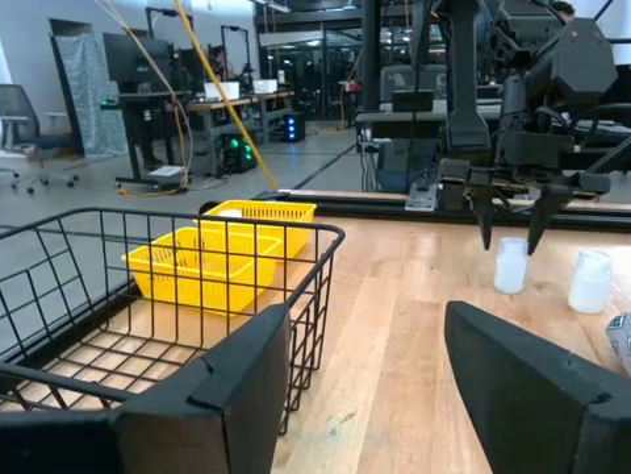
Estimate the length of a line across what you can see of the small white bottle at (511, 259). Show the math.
Physical size ≈ 6.6 cm
Edges: (509, 293), (513, 238)
Size in pixels = √((513 - 509)² + (293 - 238)²) = 55 px
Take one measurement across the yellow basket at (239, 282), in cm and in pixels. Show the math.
Physical size ≈ 16.9 cm
Edges: (127, 262), (274, 276)
Size in pixels = √((274 - 127)² + (276 - 262)²) = 148 px
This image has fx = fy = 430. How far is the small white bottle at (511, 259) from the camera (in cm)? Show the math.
Depth = focal length × physical size / size in pixels = 430 × 6.6 / 55 = 51.6 cm
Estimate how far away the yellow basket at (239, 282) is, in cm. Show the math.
Depth = focal length × physical size / size in pixels = 430 × 16.9 / 148 = 49.1 cm
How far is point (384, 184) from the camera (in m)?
1.277
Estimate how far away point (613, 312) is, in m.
0.466
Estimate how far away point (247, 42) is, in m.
4.989
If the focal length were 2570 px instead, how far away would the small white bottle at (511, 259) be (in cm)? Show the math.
Depth = focal length × physical size / size in pixels = 2570 × 6.6 / 55 = 308.4 cm
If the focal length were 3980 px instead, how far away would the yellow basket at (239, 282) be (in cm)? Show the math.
Depth = focal length × physical size / size in pixels = 3980 × 16.9 / 148 = 454.5 cm
